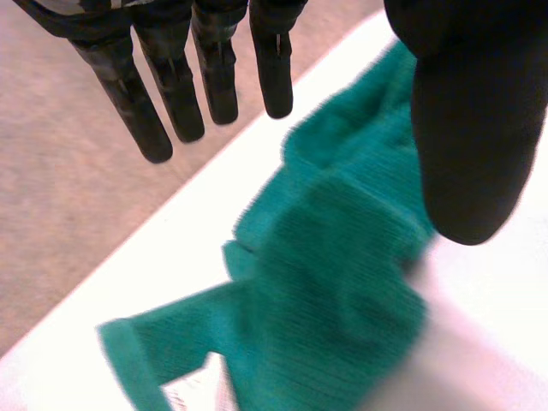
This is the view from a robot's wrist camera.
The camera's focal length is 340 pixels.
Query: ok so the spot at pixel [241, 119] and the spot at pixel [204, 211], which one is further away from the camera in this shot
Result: the spot at pixel [241, 119]
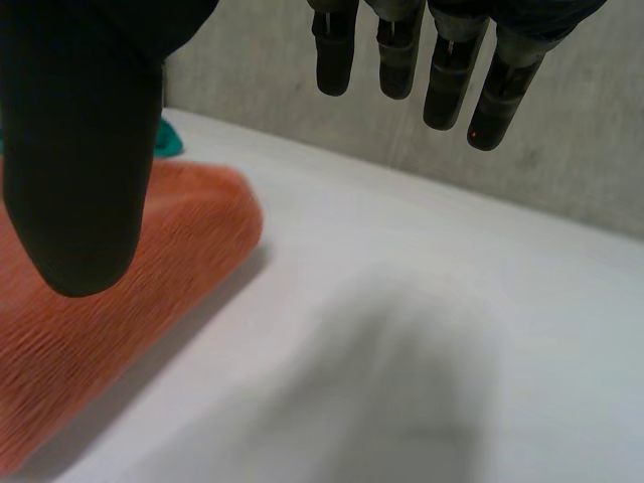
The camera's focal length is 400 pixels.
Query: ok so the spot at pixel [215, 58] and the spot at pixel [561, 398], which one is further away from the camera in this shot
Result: the spot at pixel [215, 58]
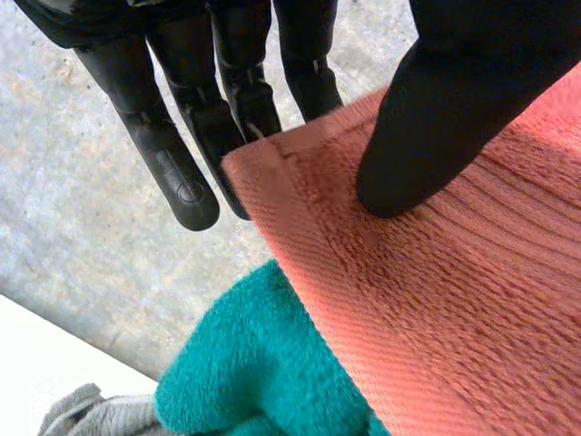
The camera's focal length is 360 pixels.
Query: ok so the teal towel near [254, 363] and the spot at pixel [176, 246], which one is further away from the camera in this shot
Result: the spot at pixel [176, 246]
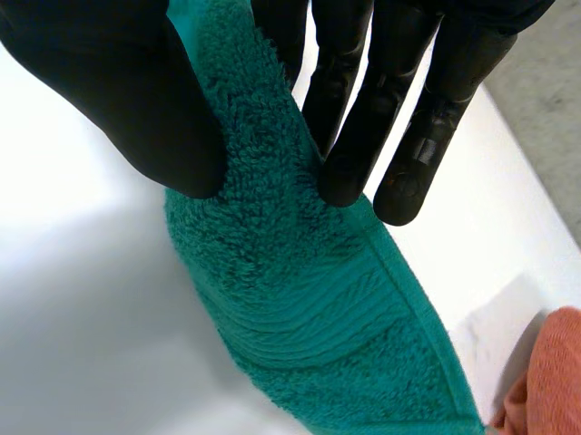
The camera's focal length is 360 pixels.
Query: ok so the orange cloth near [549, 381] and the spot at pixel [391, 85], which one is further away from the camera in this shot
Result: the orange cloth near [549, 381]
